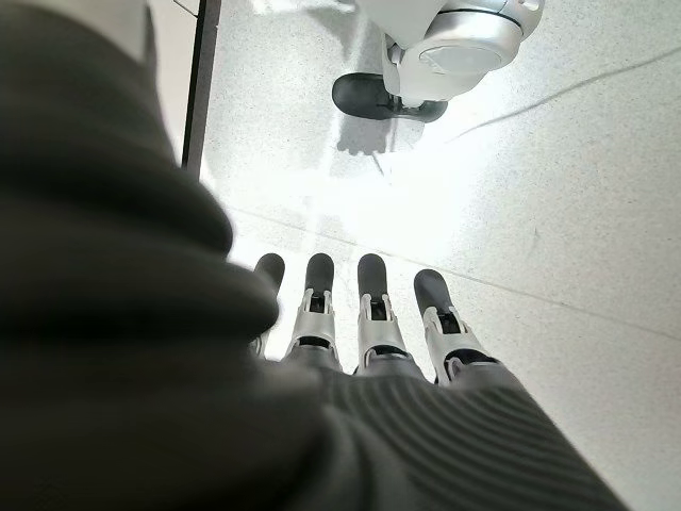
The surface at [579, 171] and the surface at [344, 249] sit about 41.2 cm from each other.
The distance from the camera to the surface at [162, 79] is 43.7 cm.
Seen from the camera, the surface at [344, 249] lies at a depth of 62.1 cm.
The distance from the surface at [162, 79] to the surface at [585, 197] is 68.8 cm.
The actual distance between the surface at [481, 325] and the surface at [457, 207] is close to 23.3 cm.
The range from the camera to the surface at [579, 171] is 52.1 cm.
